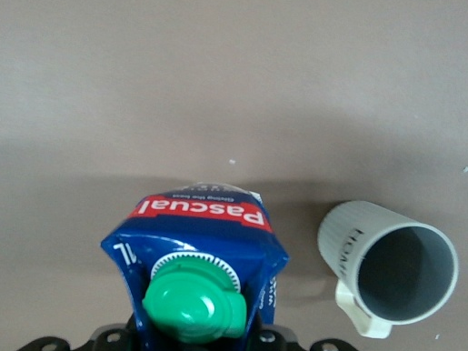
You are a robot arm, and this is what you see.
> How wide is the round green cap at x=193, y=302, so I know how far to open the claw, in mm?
35 millimetres
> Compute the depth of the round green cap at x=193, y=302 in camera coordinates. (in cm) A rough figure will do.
11 centimetres
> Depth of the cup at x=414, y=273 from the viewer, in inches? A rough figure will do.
12 inches
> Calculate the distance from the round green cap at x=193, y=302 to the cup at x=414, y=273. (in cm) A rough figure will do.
26 centimetres
